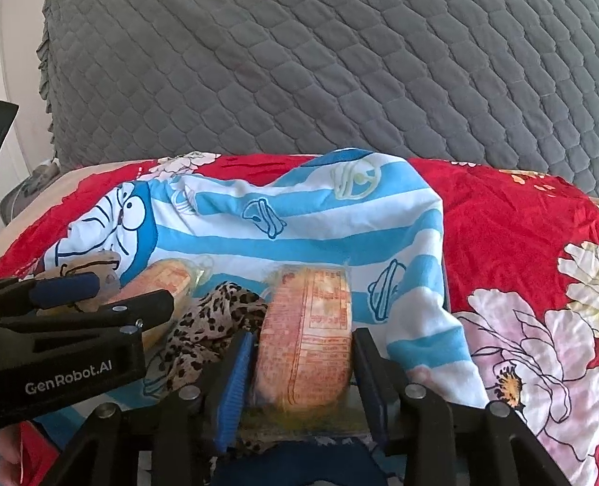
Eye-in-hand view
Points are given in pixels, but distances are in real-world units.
Straight-line distance, the spot at (356, 415) to the spot at (474, 130): 17 in.
The distance from the camera to the spot at (151, 195) is 10 in.
For the spot at (478, 270) versus the spot at (356, 415), closer to the camera is the spot at (356, 415).
The distance from the camera to the spot at (534, 144) exceeds that to the spot at (553, 225) by 5 in.
The spot at (474, 130) is at a depth of 14 in.
